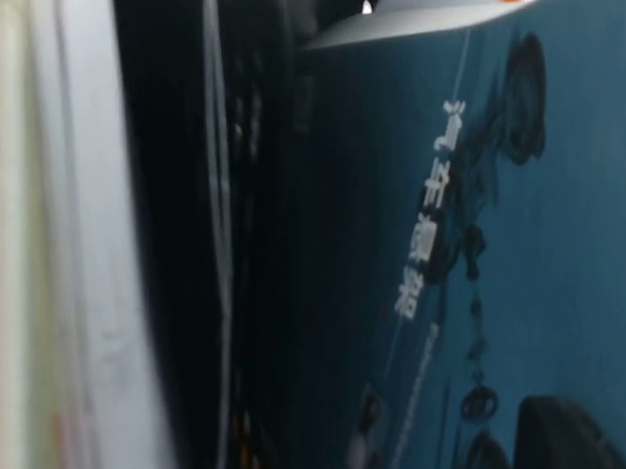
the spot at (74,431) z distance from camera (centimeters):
14
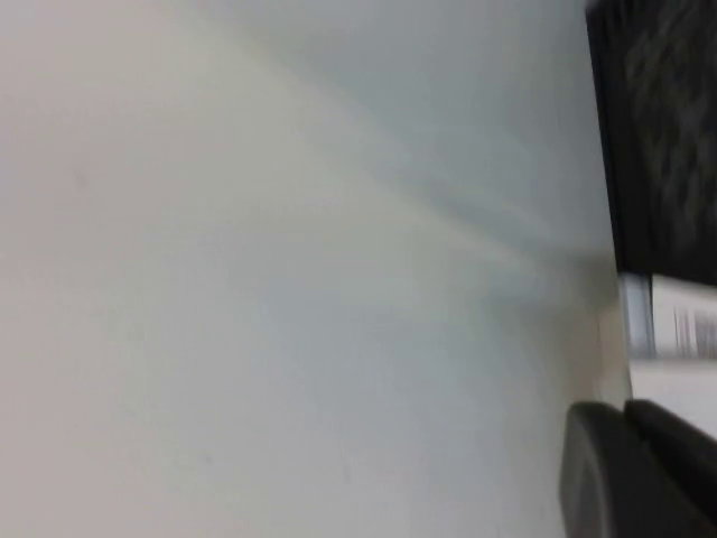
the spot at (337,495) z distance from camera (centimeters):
27
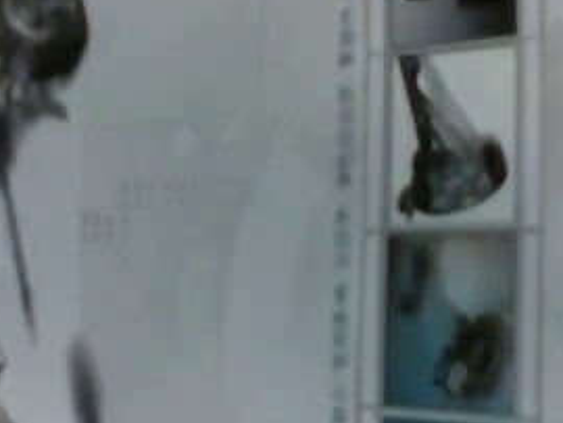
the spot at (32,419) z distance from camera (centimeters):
21
